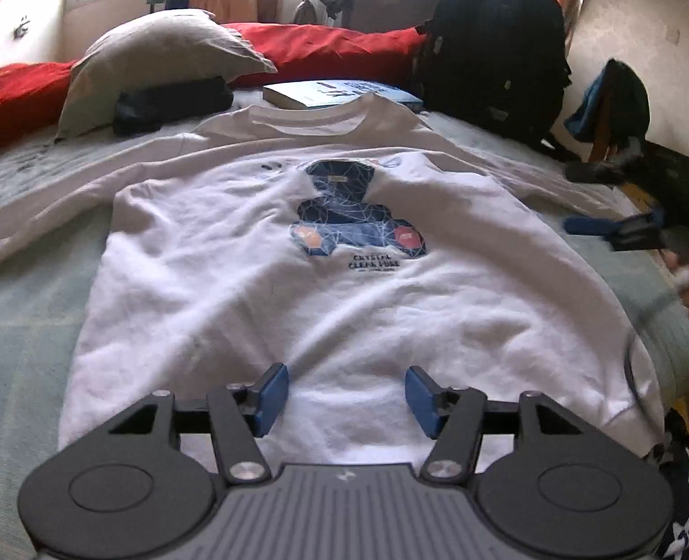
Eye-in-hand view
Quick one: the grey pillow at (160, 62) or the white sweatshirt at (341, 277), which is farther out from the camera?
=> grey pillow
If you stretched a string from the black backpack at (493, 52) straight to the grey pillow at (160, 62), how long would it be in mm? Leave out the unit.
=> 669
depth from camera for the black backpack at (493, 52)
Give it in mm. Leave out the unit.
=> 545
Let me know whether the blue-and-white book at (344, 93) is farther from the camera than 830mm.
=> no
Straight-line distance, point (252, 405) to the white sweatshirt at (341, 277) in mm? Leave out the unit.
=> 121
